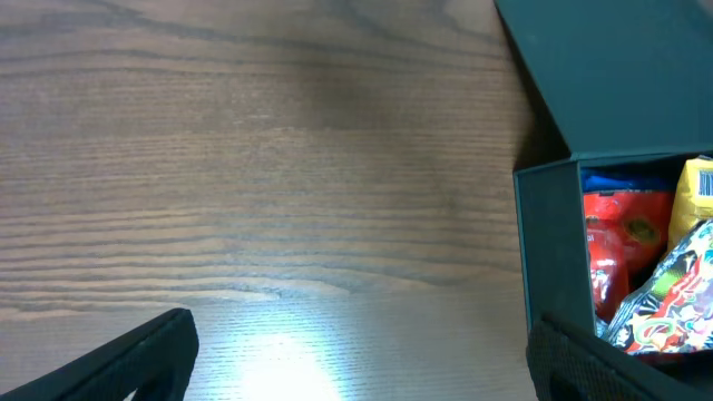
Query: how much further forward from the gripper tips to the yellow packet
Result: Projected onto the approach axis, the distance from the fingertips to the yellow packet comes to 17.0cm.
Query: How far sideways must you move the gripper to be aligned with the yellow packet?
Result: Relative to the jaws, the side-to-side position of the yellow packet is 25.2cm to the right.
